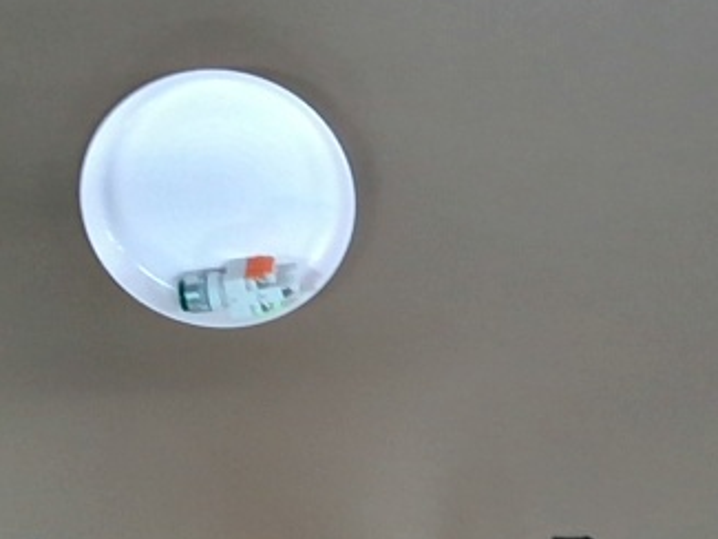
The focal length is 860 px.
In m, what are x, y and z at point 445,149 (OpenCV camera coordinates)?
(0.059, -0.083, 0.586)

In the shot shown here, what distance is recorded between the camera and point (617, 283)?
63.2 cm

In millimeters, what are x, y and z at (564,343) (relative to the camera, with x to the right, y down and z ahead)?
(155, 56, 650)

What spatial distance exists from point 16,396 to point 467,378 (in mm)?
344

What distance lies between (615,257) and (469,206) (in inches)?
4.58

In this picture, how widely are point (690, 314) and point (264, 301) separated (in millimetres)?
320

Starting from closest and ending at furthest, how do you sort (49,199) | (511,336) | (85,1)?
(85,1)
(49,199)
(511,336)

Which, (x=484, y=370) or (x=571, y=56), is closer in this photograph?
(x=571, y=56)

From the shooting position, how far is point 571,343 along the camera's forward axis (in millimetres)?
651

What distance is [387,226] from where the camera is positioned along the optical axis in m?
0.608

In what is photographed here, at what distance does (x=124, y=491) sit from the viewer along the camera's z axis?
0.690m

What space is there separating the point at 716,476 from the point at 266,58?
19.39 inches

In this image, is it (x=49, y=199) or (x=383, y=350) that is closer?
(x=49, y=199)

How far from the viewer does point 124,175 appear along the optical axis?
582 mm

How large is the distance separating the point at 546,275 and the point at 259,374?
22.7 centimetres

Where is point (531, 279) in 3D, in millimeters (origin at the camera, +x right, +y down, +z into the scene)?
(126, 7, 628)

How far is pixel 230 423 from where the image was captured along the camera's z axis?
66.8 centimetres

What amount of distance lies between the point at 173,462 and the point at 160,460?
0.011 m

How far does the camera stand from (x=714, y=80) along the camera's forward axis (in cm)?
57.3

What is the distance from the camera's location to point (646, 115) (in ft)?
1.907

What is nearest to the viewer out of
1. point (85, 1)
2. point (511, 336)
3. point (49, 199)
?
point (85, 1)

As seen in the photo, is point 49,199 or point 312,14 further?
point 49,199

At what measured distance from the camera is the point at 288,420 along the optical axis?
26.33 inches
